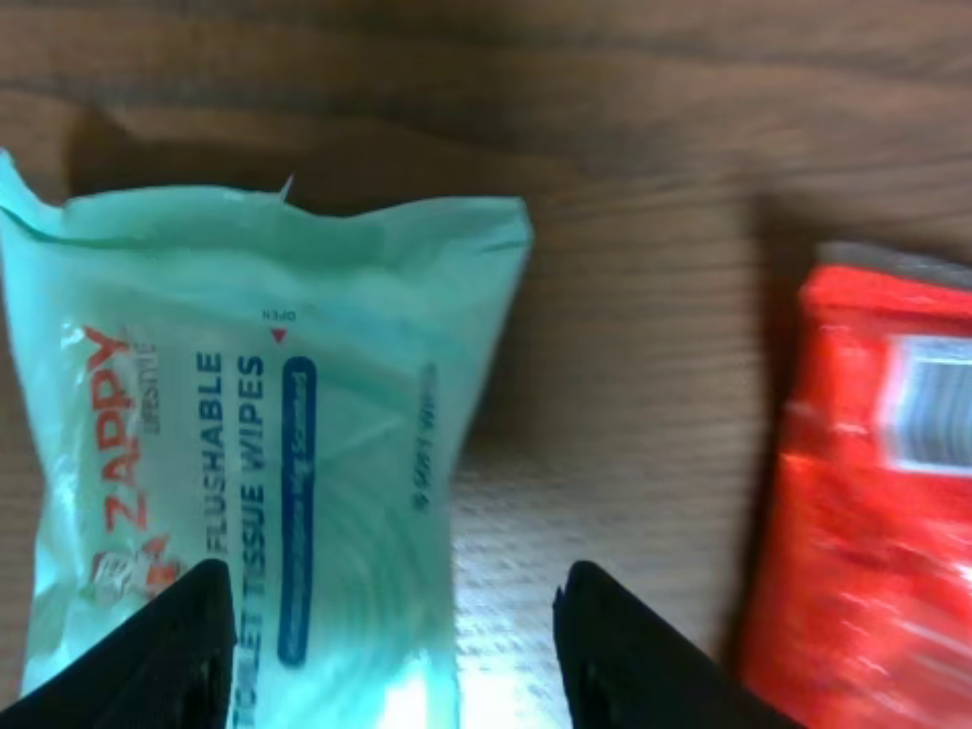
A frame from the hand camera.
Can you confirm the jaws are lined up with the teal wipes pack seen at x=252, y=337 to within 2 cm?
No

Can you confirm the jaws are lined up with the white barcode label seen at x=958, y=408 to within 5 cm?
No

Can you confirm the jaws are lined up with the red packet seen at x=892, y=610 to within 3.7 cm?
No

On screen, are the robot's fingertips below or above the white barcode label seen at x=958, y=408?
Below

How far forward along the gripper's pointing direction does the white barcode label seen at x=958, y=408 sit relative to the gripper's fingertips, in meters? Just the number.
0.016

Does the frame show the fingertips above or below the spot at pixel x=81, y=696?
Above

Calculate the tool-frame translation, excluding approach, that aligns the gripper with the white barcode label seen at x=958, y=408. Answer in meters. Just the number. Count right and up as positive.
(0.087, 0.023)

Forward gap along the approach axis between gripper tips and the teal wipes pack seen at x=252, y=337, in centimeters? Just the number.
2.6

